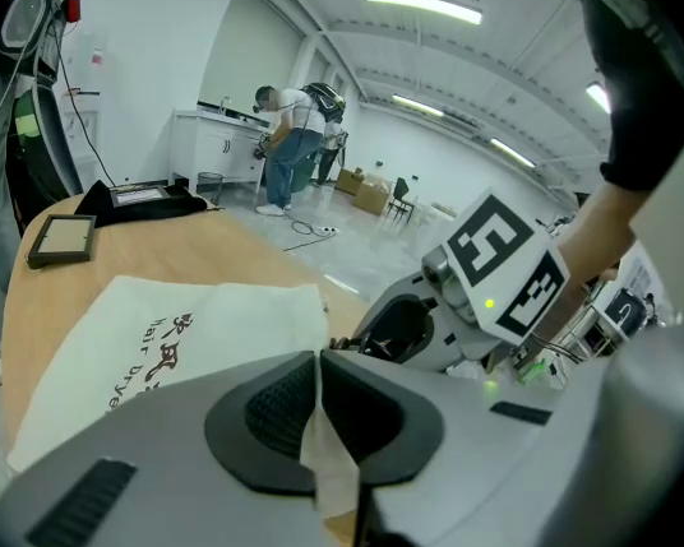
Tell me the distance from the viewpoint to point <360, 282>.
approximately 1.324 m
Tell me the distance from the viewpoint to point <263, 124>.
approximately 2.216 m
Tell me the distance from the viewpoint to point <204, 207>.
approximately 0.409 m
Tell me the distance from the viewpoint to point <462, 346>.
approximately 0.123 m
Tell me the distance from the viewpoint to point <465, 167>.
approximately 4.214 m
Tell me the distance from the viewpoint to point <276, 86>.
approximately 1.946 m
